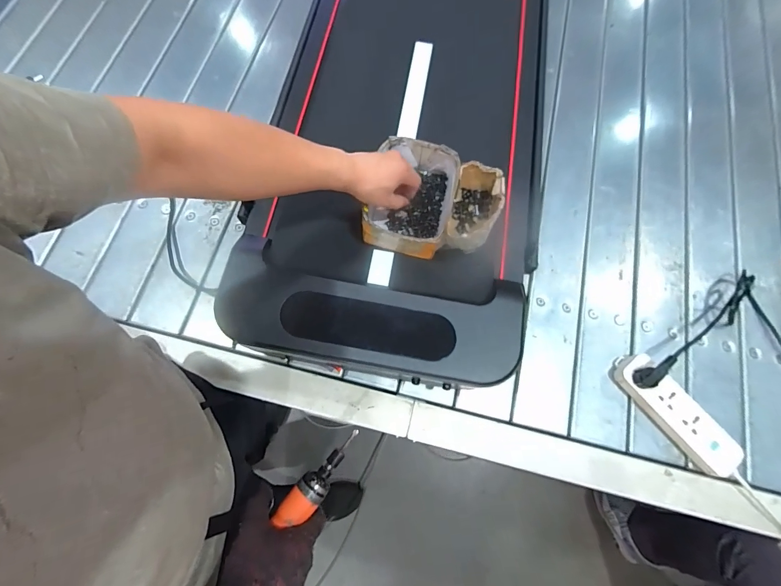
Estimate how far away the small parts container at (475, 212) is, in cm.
63.9
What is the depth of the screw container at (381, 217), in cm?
64.2
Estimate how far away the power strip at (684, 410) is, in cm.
63.2
